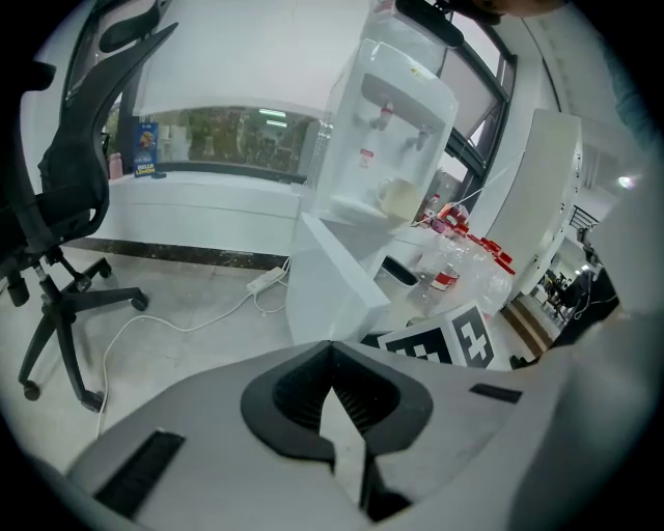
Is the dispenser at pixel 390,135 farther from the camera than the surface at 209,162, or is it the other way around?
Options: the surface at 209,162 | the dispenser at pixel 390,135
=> the surface at 209,162
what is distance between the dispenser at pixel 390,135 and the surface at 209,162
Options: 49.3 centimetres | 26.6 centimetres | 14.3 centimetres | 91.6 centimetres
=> 91.6 centimetres
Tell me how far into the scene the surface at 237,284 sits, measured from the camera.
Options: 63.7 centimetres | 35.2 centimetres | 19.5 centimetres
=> 63.7 centimetres
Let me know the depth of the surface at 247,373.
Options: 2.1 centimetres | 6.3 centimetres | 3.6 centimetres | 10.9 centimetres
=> 6.3 centimetres
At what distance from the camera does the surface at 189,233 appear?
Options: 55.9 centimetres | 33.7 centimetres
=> 55.9 centimetres
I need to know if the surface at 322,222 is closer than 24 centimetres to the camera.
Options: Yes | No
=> No
